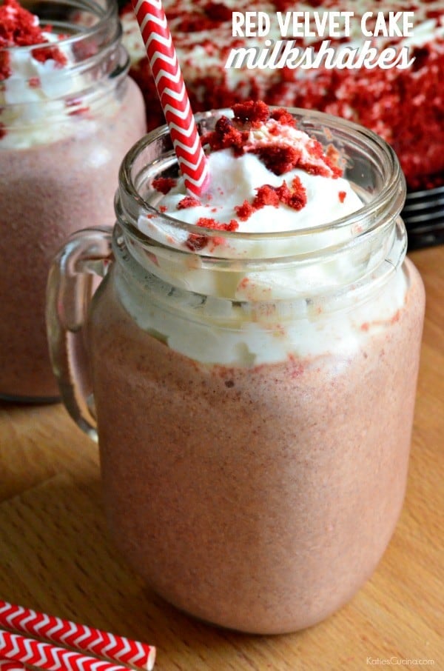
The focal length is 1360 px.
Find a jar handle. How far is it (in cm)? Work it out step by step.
Pixel: (74, 316)
Endpoints: (80, 427), (81, 230)
Size in pixels = √((81 − 80)² + (427 − 230)²) = 197 px
Physical size ≈ 5.8 cm
Distance from the camera = focal length × physical size ÷ size in pixels = 1360 × 5.8 ÷ 197 = 40.0 cm
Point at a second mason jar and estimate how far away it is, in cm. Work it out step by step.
Pixel: (247, 392)
Endpoints: (217, 114), (258, 632)
Size in pixels = √((258 − 217)² + (632 − 114)²) = 520 px
Physical size ≈ 13.2 cm
Distance from the camera = focal length × physical size ÷ size in pixels = 1360 × 13.2 ÷ 520 = 34.5 cm
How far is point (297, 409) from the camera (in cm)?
33.0
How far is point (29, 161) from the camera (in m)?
0.427
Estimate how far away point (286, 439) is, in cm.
33.3
